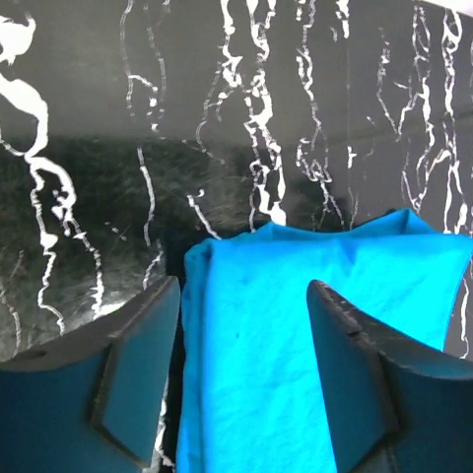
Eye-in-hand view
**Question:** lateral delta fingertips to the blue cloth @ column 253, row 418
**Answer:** right by 0.005 metres

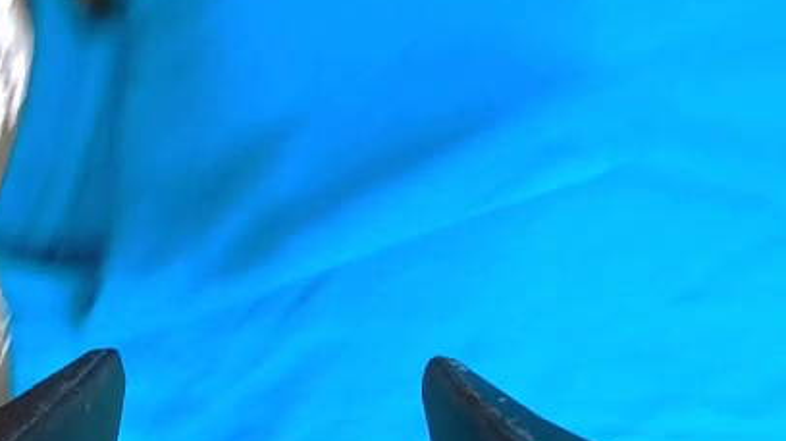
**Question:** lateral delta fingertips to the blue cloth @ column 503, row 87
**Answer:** right by 0.076 metres

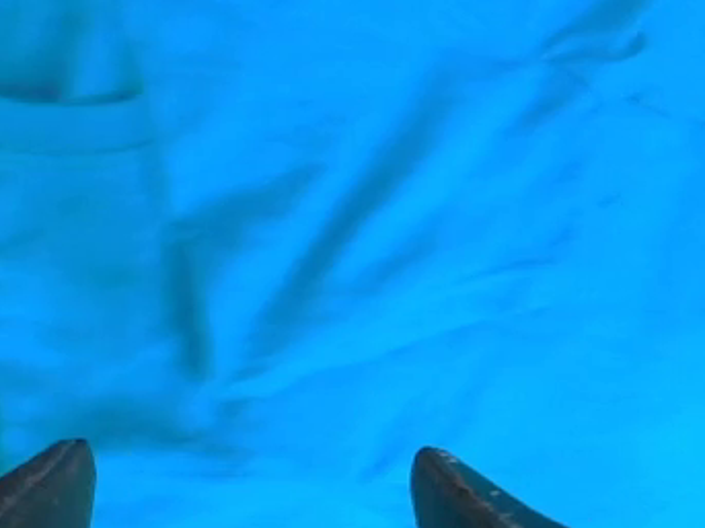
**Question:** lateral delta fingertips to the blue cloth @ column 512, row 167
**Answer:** right by 0.099 metres

